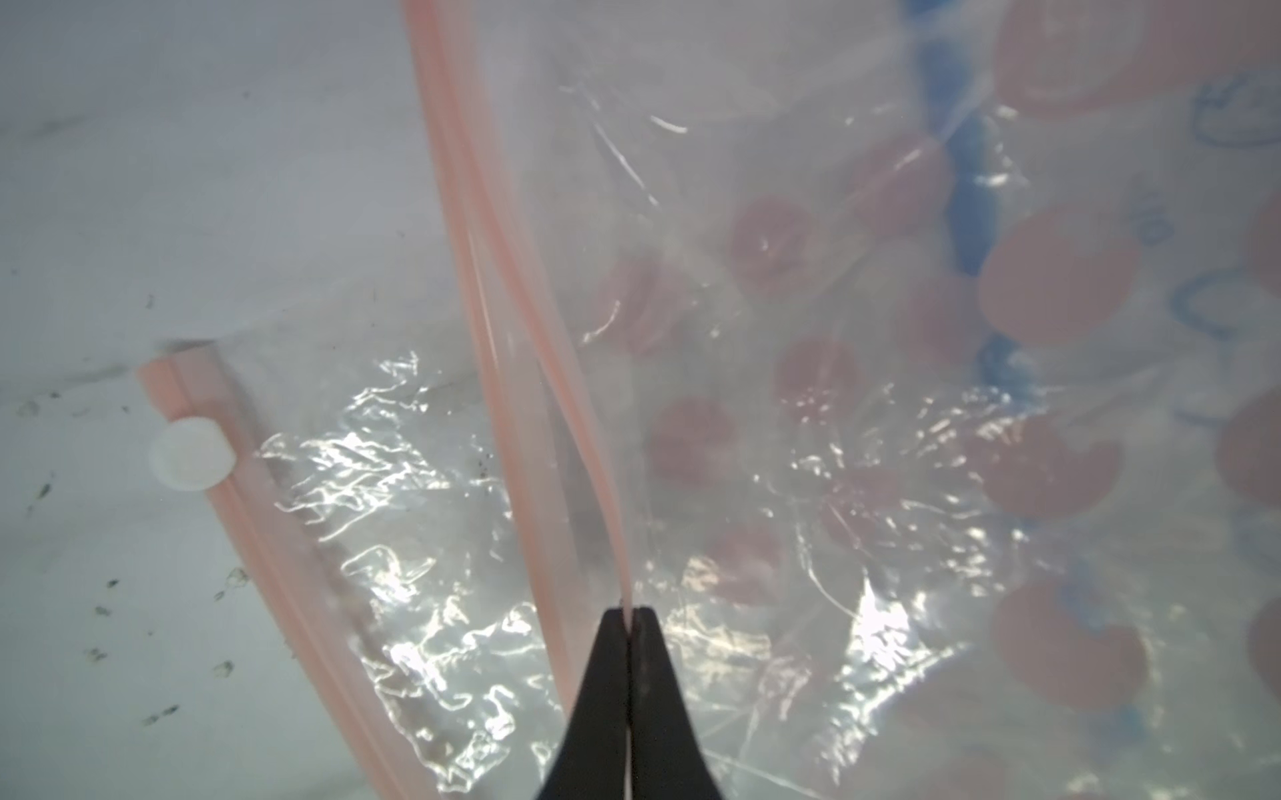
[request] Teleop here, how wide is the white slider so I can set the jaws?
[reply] ~0.018 m
